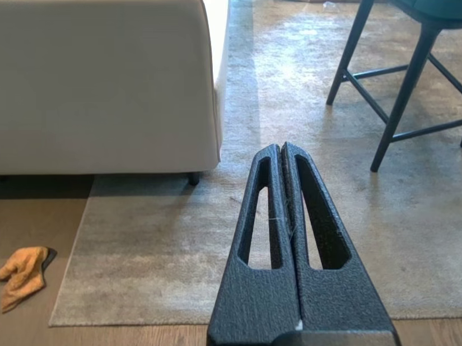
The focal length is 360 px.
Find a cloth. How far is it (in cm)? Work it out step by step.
Position in the image: (22, 276)
Endpoints: (10, 254), (36, 292)
Span in the image = √((36 - 10)² + (292 - 254)²) = 46 px
Physical span ≈ 12.7 cm
Depth = focal length · physical span / span in the image = 360 · 12.7 / 46 = 99.4 cm
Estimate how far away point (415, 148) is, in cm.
130.6
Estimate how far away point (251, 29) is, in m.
1.773
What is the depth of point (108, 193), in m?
1.178
